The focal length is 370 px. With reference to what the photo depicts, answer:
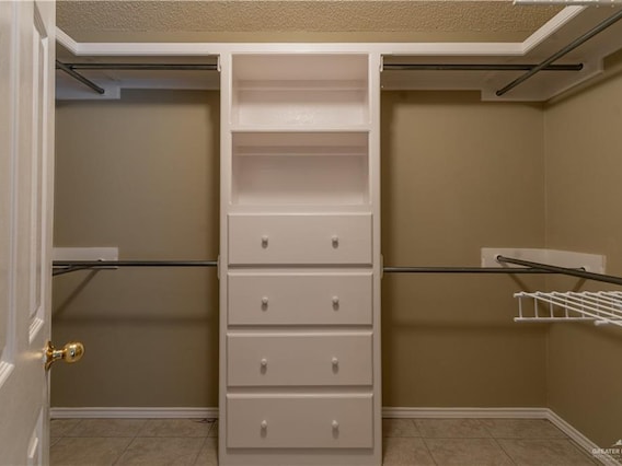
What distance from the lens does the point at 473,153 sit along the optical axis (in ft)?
6.72

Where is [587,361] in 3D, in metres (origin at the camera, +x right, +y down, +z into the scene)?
(1.28, 0.59, 1.75)

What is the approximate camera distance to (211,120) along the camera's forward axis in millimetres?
2020

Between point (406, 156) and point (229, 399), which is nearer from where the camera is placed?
point (229, 399)

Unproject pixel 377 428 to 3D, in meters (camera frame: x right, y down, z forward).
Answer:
(0.28, 0.83, 1.59)

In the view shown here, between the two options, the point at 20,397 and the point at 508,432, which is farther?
the point at 508,432

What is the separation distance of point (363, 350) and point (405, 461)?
553mm

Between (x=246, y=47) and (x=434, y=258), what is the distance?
140 cm

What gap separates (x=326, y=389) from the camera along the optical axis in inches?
62.7

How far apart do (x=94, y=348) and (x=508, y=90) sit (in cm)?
255

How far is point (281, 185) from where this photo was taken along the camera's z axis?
188cm

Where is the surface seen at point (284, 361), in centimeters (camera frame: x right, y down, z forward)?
(-11, 55, 158)

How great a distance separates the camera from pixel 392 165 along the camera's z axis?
6.71ft

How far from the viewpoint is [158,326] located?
2.02 meters

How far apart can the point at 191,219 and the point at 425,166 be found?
1307 mm

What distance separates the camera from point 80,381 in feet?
6.59

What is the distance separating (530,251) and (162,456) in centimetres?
210

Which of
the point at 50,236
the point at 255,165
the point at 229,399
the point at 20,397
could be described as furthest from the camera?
the point at 255,165

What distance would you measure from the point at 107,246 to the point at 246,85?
1134mm

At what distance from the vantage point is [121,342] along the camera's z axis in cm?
201

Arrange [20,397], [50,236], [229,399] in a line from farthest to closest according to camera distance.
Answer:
1. [229,399]
2. [50,236]
3. [20,397]

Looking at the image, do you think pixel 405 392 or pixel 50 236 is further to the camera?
pixel 405 392

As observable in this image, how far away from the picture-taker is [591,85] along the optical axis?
5.60 ft
